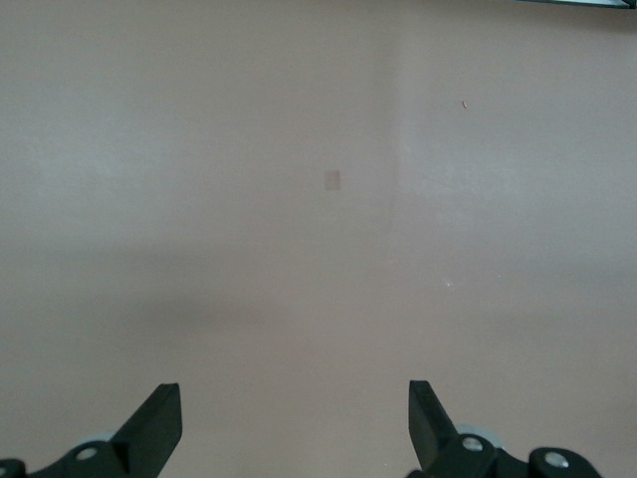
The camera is 59 cm above the floor.
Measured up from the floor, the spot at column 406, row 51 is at 0 cm.
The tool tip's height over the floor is 43 cm.
